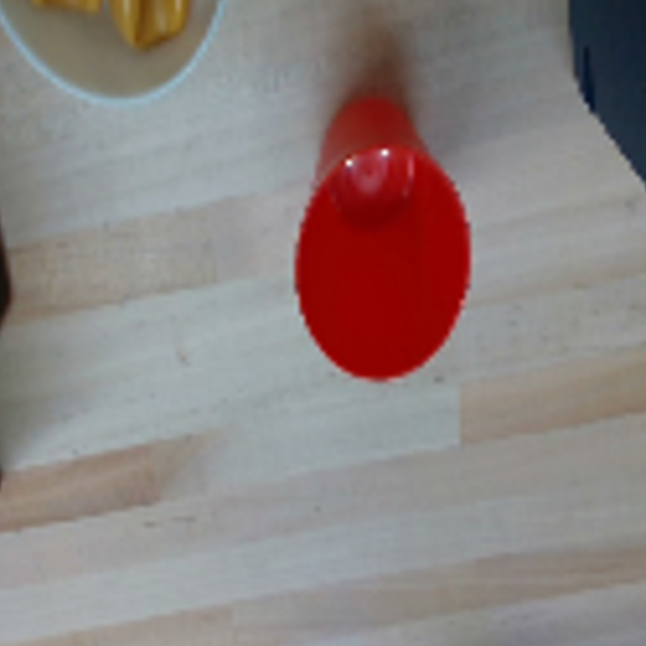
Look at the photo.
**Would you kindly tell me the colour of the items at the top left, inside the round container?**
Golden yellow

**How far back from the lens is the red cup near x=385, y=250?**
33.9 cm.

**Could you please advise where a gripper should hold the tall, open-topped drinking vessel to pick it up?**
By its rim or sides

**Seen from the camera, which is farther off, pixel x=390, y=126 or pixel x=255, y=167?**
Pixel x=255, y=167.

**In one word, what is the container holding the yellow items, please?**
Bowl

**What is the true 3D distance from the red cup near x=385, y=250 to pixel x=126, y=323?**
15.5 cm.

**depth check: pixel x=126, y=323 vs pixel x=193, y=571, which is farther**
Pixel x=193, y=571.

